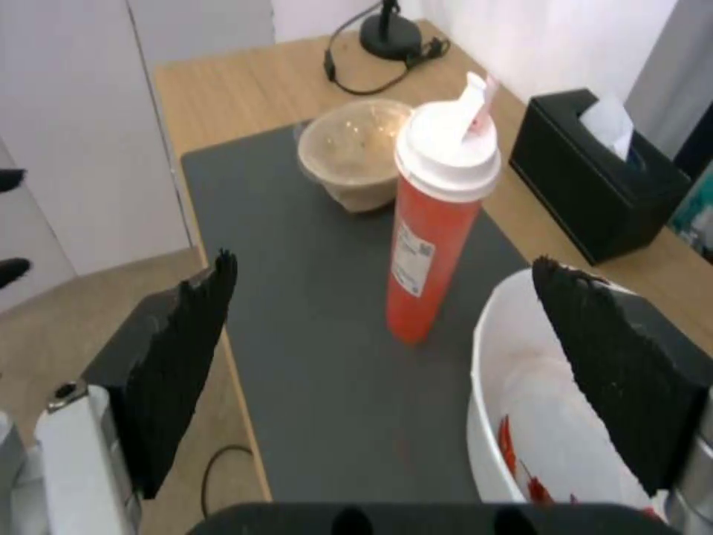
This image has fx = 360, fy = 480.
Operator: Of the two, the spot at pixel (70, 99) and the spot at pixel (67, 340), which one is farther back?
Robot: spot at pixel (67, 340)
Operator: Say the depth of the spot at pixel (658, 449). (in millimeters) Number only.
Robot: 79
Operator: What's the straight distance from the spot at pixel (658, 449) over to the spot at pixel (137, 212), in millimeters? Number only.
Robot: 1509
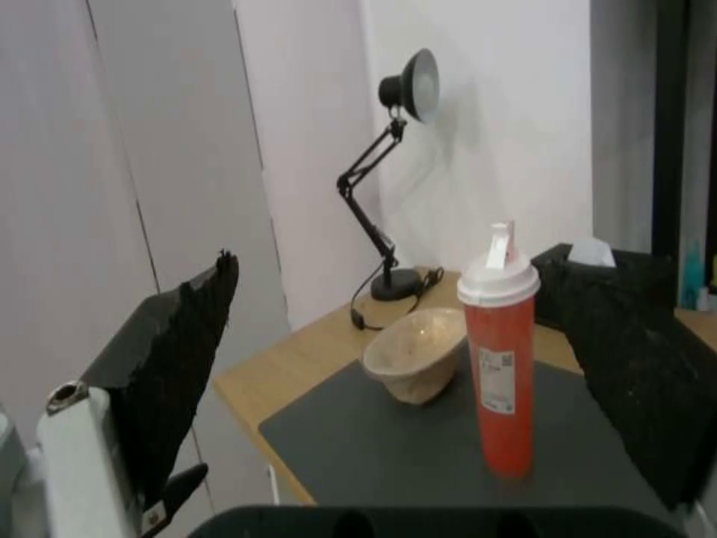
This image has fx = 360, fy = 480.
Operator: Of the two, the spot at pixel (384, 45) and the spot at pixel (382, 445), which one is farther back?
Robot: spot at pixel (384, 45)
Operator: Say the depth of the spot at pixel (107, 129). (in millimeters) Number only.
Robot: 1012
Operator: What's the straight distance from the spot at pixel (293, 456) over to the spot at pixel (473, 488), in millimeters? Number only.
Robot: 258
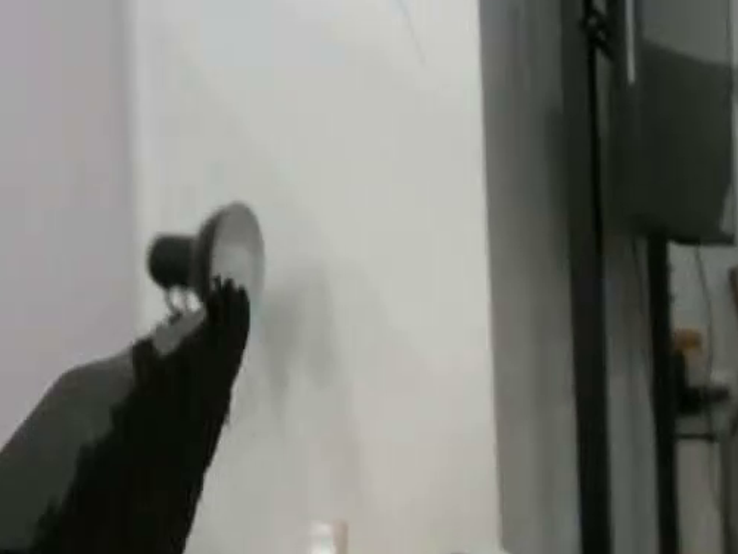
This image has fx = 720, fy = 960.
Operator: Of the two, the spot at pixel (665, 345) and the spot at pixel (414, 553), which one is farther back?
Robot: spot at pixel (665, 345)
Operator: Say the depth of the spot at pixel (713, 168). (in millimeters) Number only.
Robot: 1271
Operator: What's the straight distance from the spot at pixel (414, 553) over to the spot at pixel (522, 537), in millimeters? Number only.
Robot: 156
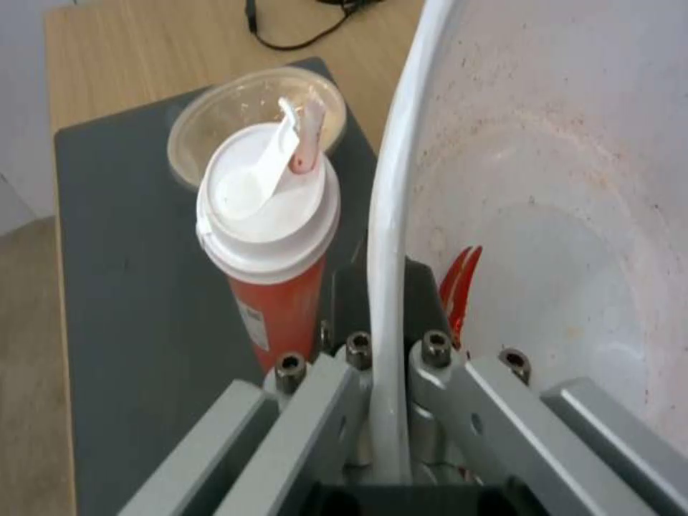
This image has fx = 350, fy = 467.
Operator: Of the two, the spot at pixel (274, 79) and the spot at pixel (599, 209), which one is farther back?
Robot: spot at pixel (274, 79)
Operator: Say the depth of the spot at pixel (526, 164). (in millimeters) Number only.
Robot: 177
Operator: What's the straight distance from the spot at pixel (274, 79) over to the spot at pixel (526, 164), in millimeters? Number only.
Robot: 372
